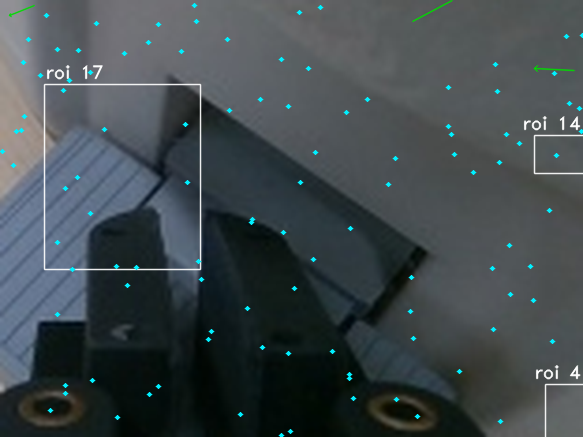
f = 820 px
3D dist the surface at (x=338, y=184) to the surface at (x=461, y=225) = 14 mm
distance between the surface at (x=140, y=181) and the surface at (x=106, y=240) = 17 mm
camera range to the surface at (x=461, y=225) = 95 mm
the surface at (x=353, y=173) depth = 100 mm
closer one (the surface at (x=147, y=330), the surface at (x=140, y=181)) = the surface at (x=147, y=330)
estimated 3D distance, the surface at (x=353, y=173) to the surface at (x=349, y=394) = 34 mm
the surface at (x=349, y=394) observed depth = 73 mm
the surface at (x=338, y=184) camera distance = 97 mm
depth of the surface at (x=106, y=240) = 87 mm
